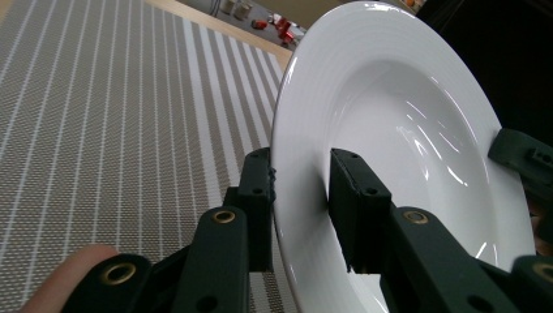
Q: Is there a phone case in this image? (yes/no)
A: no
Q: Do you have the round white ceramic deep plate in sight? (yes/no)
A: yes
